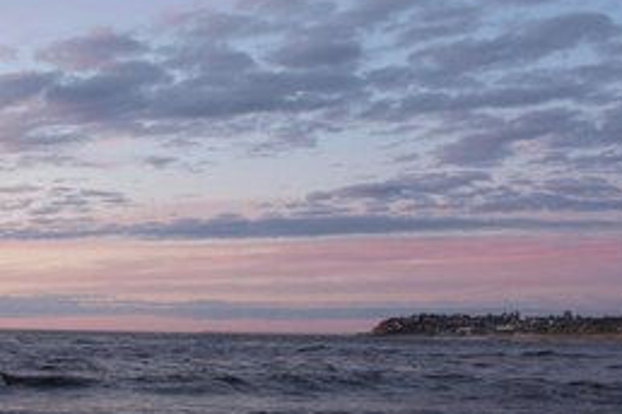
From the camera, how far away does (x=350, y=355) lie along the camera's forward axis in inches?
2631

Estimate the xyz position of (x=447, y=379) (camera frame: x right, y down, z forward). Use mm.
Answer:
(4734, 6086, 41912)

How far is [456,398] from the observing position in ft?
108

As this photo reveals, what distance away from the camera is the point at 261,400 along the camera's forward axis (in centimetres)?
2960

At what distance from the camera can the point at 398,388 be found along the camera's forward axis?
36.0 metres

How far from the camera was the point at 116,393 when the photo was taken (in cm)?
3102

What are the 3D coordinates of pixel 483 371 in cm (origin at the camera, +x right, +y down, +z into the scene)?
(693, 675, 4862)

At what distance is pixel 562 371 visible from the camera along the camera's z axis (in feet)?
163

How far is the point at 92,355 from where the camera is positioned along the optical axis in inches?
2249

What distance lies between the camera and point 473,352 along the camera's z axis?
257ft

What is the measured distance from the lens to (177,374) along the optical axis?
3910 centimetres

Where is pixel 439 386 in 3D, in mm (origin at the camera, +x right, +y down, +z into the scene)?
(4042, 5716, 37754)

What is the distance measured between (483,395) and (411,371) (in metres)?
12.5

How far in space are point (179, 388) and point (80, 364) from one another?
13941 mm

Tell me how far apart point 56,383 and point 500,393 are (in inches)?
521
